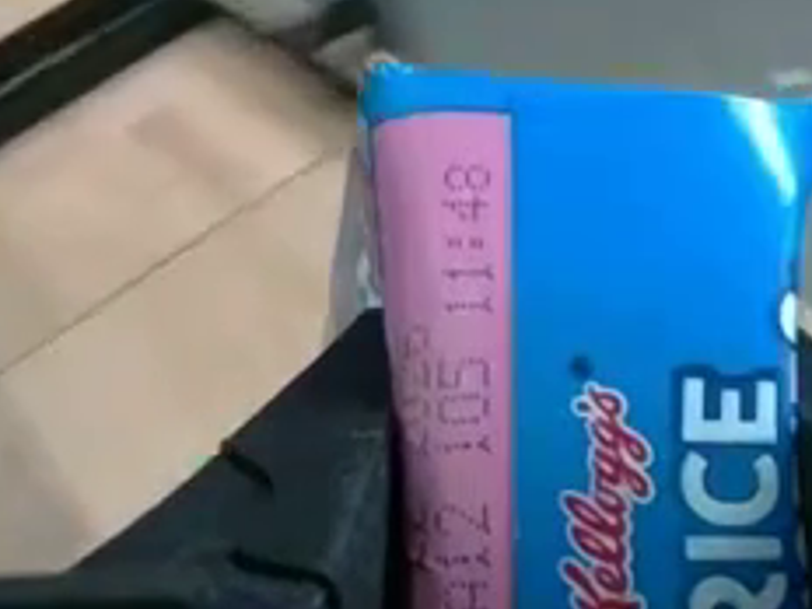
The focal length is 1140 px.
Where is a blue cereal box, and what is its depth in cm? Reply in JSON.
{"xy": [586, 208], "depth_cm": 8.7}
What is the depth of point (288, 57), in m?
0.710
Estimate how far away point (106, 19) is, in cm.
76.5
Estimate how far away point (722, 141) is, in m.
0.089
